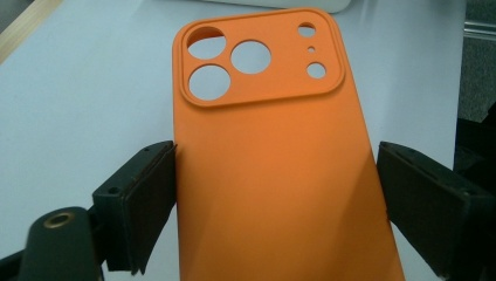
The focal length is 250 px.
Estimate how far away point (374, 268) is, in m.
0.08
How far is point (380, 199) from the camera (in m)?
0.08
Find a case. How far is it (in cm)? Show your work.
Location: (275, 163)
Edges: (177, 152), (368, 143)
Size in pixels = √((368 − 177)² + (152 − 143)²) = 191 px
Actual size ≈ 6.7 cm
Depth = focal length × actual size ÷ size in pixels = 250 × 6.7 ÷ 191 = 8.8 cm
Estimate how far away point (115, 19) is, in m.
0.33
